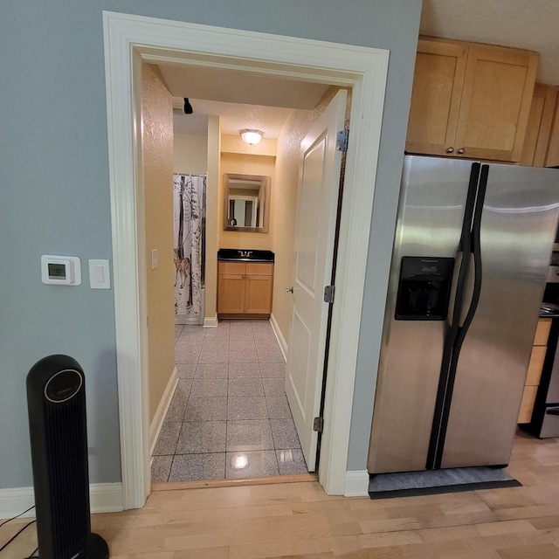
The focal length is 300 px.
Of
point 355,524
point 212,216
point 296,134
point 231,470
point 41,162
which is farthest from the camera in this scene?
point 212,216

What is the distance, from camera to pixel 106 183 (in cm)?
121

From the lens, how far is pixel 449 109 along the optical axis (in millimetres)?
1585

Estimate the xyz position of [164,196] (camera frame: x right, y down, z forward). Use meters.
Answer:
(-0.79, -0.57, 2.04)

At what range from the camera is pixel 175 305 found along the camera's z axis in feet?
13.3

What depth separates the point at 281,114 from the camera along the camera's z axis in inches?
130

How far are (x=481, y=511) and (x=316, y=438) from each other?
89 cm

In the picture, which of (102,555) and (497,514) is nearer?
(102,555)

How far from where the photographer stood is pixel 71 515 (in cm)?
110

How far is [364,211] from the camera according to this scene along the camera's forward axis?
134 centimetres

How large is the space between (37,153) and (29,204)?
205 mm

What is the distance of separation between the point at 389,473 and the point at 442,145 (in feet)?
6.20

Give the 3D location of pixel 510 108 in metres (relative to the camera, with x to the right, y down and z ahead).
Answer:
(1.26, -0.93, 1.63)

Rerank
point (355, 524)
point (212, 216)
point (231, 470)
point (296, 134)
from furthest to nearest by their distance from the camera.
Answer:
1. point (212, 216)
2. point (296, 134)
3. point (231, 470)
4. point (355, 524)

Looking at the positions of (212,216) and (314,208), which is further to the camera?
(212,216)

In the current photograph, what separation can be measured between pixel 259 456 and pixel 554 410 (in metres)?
2.01

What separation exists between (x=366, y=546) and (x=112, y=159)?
1977mm

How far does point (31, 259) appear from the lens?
1229 millimetres

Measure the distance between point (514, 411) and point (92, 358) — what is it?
7.36ft

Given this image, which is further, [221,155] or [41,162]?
[221,155]

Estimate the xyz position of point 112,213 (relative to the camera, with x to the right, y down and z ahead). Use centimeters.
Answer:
(-68, -27, 122)

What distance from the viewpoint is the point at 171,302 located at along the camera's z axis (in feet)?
7.88

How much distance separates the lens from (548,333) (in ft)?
6.47
